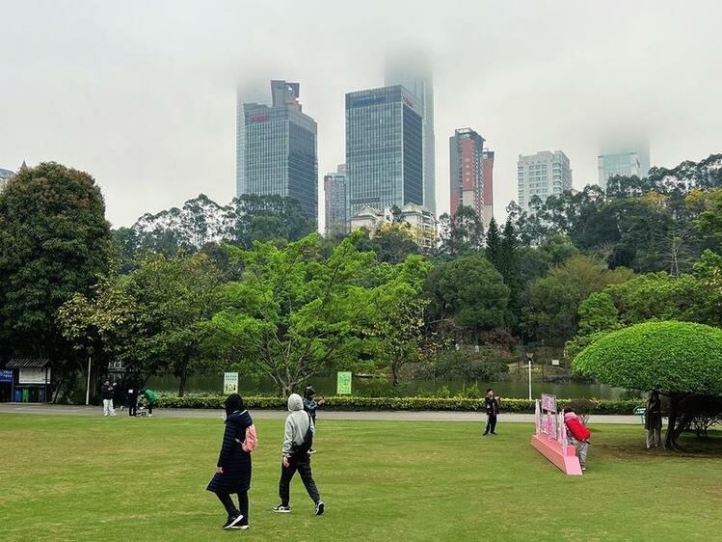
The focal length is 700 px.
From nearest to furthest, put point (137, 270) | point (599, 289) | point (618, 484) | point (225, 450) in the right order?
point (225, 450) → point (618, 484) → point (137, 270) → point (599, 289)

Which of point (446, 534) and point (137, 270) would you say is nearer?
point (446, 534)

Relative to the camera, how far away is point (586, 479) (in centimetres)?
1283

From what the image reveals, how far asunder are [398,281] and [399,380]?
72.3ft

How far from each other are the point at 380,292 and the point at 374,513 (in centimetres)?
2188

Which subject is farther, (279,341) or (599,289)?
(599,289)

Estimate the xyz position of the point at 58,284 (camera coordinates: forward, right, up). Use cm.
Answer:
(3348, -1448, -67)

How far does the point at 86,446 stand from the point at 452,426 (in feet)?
37.6

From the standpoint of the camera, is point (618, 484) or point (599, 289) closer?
point (618, 484)

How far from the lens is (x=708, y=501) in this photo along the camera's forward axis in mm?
10777

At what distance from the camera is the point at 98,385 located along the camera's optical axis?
35.1 m

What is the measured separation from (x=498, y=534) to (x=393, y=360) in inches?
1406

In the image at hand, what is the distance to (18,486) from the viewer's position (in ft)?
37.0

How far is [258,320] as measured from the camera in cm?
3049

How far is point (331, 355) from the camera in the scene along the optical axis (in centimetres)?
3198

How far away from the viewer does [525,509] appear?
9881 mm

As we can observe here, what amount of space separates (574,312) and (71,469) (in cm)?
5577

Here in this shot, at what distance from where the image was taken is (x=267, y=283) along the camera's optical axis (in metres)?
32.2

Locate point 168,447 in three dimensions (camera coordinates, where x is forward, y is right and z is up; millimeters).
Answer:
(16940, -4666, -4259)

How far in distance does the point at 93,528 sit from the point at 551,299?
59920 mm

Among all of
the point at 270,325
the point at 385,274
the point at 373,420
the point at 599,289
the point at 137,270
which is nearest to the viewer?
the point at 373,420

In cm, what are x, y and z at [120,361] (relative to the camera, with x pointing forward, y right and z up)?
(3491, -1197, -450)

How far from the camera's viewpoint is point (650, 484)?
1226cm
